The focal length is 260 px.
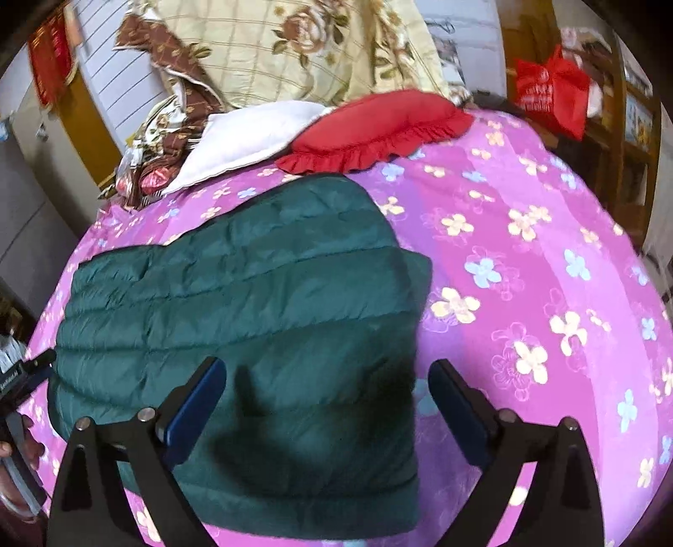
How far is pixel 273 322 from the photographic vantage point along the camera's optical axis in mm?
153

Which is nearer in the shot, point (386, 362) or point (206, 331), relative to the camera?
point (386, 362)

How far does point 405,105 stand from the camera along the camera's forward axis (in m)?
0.40

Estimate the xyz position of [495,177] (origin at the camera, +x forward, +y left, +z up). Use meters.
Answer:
(0.301, -0.258, 0.166)

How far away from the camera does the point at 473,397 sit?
7.6cm

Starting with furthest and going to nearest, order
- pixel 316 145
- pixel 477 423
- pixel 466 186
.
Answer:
pixel 316 145
pixel 466 186
pixel 477 423

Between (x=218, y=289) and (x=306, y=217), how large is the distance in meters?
0.09

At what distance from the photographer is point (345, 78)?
24.82 inches

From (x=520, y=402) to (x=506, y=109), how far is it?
3.271 ft

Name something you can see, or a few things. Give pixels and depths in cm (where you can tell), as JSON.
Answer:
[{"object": "red bag", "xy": [551, 93]}, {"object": "white pillow", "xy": [248, 139], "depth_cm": 49.7}, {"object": "red frilled cushion", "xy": [374, 126], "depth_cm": 38.7}, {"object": "pink flowered bedspread", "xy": [526, 274], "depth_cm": 19.9}, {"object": "cream floral quilt", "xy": [295, 46]}]

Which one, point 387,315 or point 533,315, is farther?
point 533,315

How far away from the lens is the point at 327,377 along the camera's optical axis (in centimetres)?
12.9

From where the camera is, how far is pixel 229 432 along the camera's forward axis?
0.394 ft

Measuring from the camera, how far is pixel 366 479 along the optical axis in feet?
0.33

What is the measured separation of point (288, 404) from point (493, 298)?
0.631ft

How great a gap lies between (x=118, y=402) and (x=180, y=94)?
960 mm

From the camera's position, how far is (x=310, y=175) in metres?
0.22

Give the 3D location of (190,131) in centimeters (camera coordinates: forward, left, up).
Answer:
(66.4, 45.2, 52.5)
